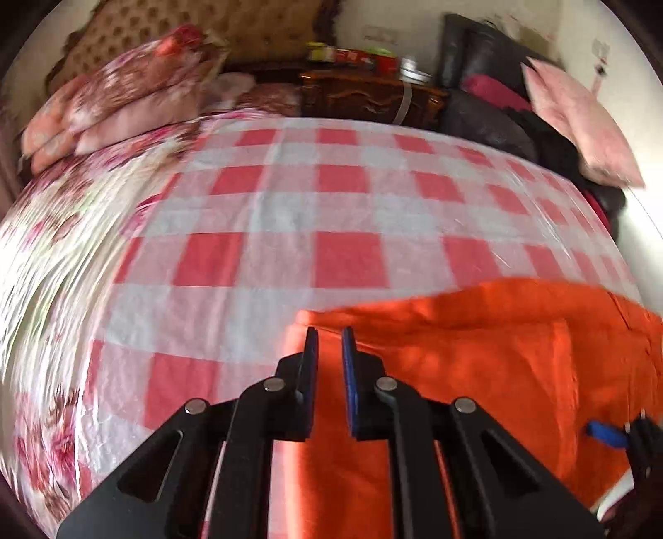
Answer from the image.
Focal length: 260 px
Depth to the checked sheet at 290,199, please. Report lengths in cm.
It's 23.6 centimetres away.
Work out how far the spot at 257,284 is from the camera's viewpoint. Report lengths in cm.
The spot at 257,284 sits about 18.1 centimetres away.
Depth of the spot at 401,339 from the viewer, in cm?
The spot at 401,339 sits about 14.0 centimetres away.
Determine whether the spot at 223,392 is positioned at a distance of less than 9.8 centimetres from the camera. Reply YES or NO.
NO.
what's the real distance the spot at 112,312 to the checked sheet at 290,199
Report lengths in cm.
About 19.5 centimetres apart.
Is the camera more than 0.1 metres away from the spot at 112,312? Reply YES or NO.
YES.
